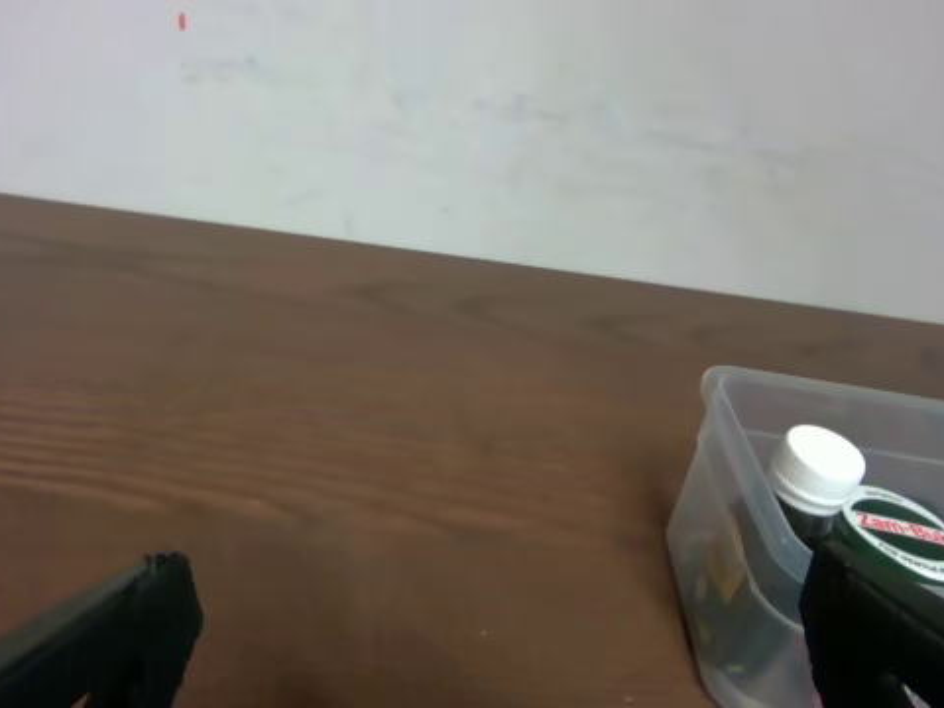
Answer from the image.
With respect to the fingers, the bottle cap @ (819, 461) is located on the right.
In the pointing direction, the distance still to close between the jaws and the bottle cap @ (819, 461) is 12.0 centimetres.
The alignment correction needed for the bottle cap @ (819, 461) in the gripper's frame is 12.2 centimetres to the right and 6.4 centimetres down.
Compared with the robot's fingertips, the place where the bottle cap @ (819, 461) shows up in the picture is higher.
